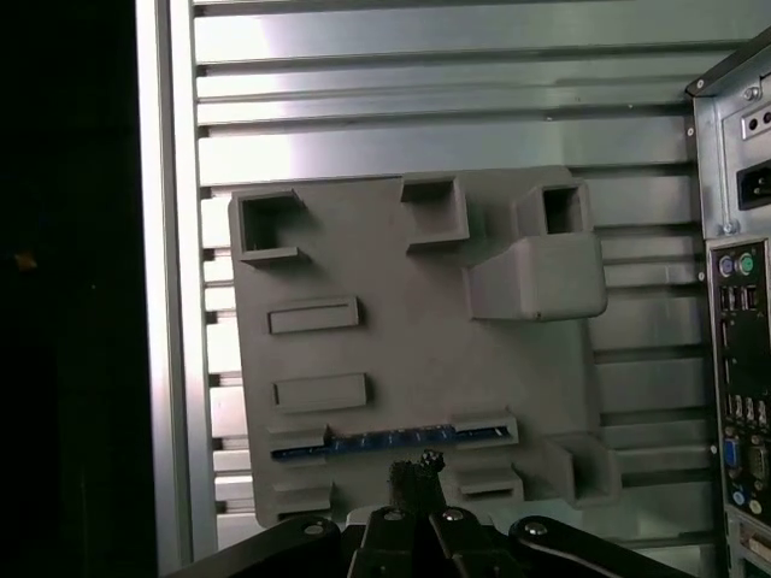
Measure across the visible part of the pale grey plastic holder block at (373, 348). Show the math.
Real span ≈ 21.6 cm
Edge pixels: (241, 357), (587, 334)
Span in pixels = √((587 - 241)² + (357 - 334)²) = 347 px
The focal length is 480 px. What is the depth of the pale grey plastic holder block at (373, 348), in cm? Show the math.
Distance = focal length · real span / span in pixels = 480 · 21.6 / 347 = 29.9 cm
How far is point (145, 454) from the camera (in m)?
1.067
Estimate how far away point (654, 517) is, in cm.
30.1
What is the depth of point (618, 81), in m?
0.310
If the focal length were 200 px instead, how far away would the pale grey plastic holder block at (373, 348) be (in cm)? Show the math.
Distance = focal length · real span / span in pixels = 200 · 21.6 / 347 = 12.4 cm
